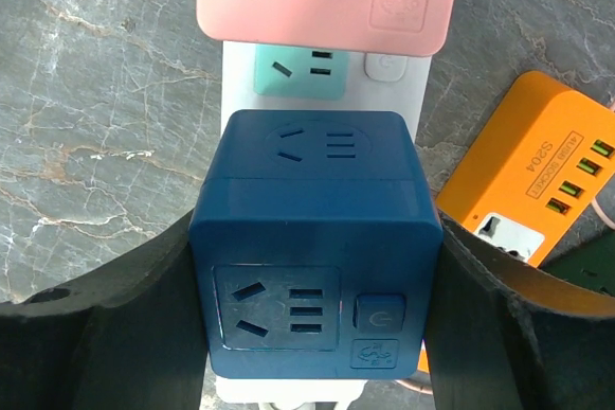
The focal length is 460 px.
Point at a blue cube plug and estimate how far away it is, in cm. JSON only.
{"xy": [317, 232], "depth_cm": 10.5}
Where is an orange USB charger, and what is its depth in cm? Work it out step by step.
Pixel: (554, 144)
Endpoints: (482, 130), (587, 202)
Size in pixels = √((587 - 482)² + (202 - 130)²) = 127 px
Real size ≈ 5.6 cm
Distance = focal length · real size / size in pixels = 460 · 5.6 / 127 = 20.3 cm
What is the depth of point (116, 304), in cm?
7.0
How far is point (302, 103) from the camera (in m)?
0.175
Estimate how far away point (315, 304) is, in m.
0.114
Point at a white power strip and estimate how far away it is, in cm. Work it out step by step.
Pixel: (376, 82)
Endpoints: (223, 85), (423, 98)
Size in pixels = √((423 - 223)² + (98 - 85)²) = 200 px
Real size ≈ 7.7 cm
Distance = focal length · real size / size in pixels = 460 · 7.7 / 200 = 17.7 cm
